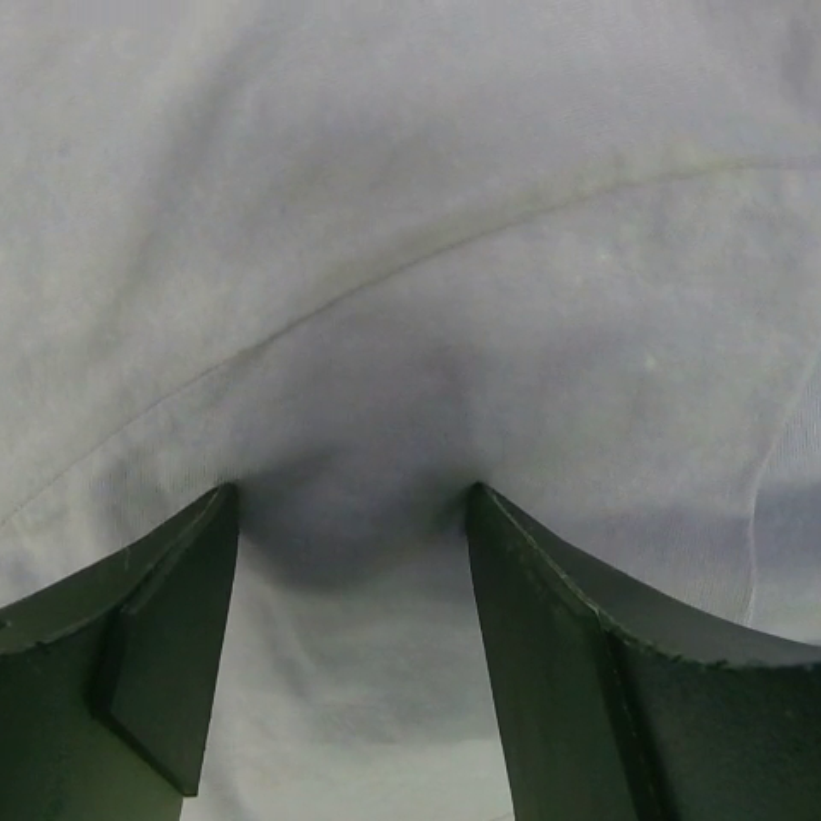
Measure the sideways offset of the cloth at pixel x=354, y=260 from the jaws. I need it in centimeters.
Right by 0.1 centimetres.
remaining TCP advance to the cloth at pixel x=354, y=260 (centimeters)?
Roughly 2.8 centimetres.
